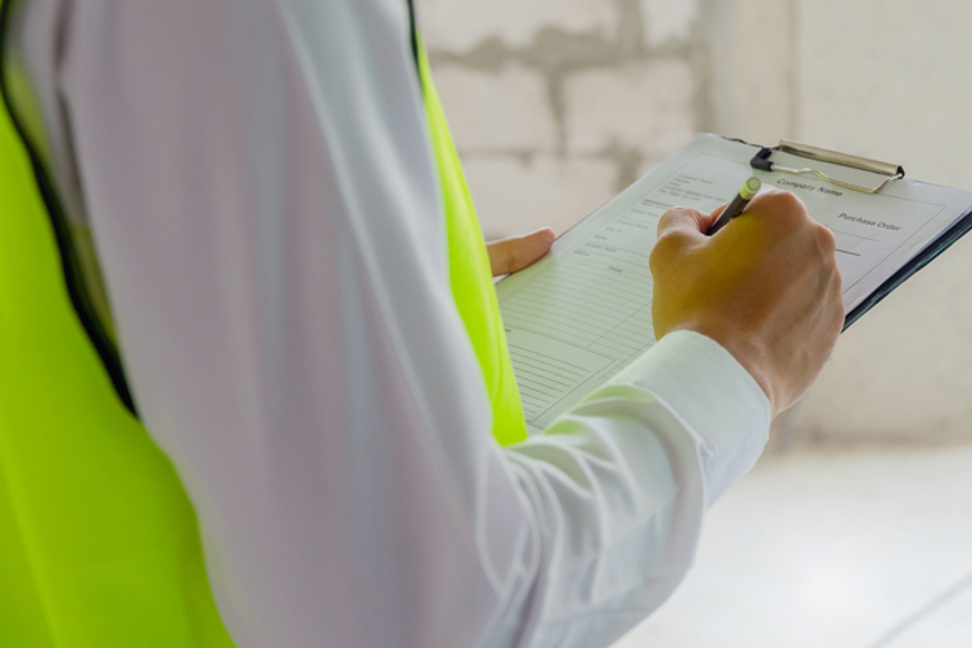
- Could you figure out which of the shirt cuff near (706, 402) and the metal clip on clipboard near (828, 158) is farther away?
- My answer is the metal clip on clipboard.
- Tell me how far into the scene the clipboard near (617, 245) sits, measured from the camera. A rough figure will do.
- Its depth is about 92 cm.
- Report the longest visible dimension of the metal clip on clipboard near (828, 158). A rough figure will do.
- Approximately 10 cm.
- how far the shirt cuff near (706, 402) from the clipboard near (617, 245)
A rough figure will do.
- 26 cm or so.
